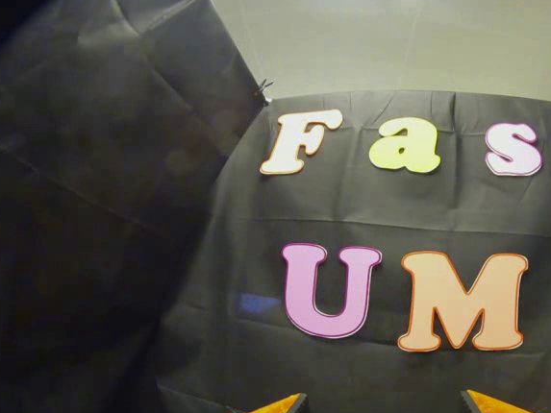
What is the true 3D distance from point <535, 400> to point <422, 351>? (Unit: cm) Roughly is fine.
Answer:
36 centimetres.
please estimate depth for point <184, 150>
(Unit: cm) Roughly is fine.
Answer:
90 centimetres.
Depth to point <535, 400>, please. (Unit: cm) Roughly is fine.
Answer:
39 centimetres.
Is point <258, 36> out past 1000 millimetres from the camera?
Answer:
Yep.
